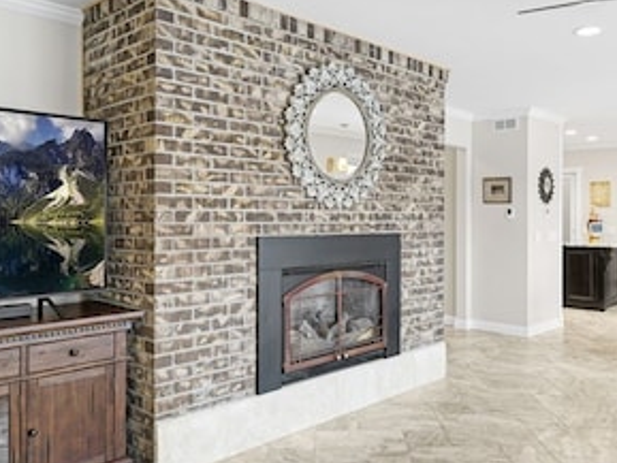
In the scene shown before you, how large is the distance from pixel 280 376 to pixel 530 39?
269 centimetres

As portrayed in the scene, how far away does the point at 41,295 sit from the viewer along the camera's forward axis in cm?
287

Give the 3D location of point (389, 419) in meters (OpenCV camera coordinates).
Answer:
(0.53, 1.21, 3.71)

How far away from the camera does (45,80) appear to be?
334cm

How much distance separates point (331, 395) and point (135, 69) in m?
2.26

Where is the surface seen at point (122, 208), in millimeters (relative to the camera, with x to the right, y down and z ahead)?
(-964, -123, 3142)

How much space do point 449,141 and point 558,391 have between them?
2.97m

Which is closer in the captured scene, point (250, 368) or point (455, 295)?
point (250, 368)

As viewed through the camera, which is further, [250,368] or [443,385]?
[443,385]

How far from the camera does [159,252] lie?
9.56 ft

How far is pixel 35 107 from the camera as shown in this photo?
10.8 ft

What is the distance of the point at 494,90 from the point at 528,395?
275cm

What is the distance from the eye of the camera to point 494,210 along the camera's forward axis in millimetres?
6313

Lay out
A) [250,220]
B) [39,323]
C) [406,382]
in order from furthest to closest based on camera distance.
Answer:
[406,382] → [250,220] → [39,323]

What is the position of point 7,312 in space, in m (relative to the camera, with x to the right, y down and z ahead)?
(-1.39, 0.38, 2.82)

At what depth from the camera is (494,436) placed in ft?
11.1

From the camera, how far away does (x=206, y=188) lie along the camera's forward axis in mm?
3096

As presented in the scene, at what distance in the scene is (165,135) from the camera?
293cm

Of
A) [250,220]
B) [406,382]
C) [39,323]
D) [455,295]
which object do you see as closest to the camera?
[39,323]

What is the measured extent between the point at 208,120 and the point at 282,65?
2.09 ft

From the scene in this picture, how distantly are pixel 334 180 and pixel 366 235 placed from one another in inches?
18.5

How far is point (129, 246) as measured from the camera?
309 cm

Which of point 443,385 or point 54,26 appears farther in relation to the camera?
point 443,385
